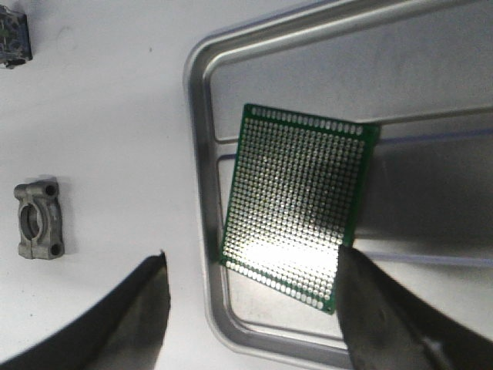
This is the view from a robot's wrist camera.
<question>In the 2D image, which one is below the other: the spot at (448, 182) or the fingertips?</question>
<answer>The fingertips</answer>
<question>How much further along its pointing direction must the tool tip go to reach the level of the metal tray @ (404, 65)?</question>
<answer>Approximately 4.5 cm</answer>
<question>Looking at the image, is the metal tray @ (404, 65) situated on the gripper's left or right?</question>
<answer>Right</answer>
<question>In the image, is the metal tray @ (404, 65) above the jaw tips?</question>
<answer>Yes</answer>
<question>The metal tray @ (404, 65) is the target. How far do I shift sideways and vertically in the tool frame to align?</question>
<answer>Right by 5.4 cm and up by 6.0 cm</answer>
